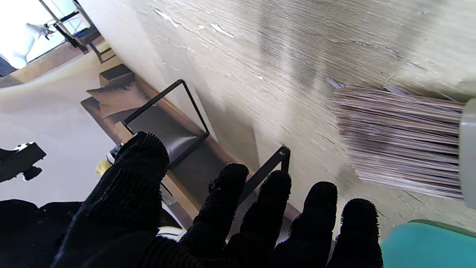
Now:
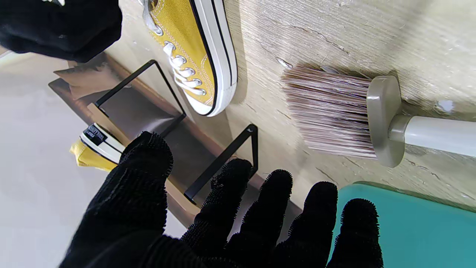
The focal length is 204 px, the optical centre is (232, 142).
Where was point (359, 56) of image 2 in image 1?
[442, 74]
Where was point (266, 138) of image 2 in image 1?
[299, 162]
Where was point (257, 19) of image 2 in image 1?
[305, 35]
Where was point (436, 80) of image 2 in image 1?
out of view
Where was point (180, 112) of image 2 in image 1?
[204, 131]
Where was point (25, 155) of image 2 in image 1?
[53, 170]
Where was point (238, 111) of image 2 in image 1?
[269, 132]
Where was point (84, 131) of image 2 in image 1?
[111, 151]
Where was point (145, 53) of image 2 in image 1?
[174, 73]
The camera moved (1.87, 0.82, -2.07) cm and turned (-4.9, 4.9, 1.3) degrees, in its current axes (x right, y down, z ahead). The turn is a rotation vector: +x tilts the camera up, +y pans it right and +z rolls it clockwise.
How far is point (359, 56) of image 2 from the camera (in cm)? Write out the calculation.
Match in image 1: (442, 74)
Lens distortion: too large to triangulate
Depth ≈ 13.2 cm
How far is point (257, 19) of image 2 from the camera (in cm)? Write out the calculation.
Match in image 1: (305, 35)
Lens distortion: small
Corrected for the turn = (305, 35) rotated by (4.9, -4.9, -1.3) degrees = (286, 13)
Disparity in x = 286 − 257 = 29 px
Pixels from centre = 286 − 232 = 54 px
Depth = (focal length × move right − pixels from centre × move ahead) / disparity = (204 × 1.87 − 54 × (-2.07)) / 29 = (381.48 − (-111.78)) / 29 = 493.26 / 29 = 17.0 cm
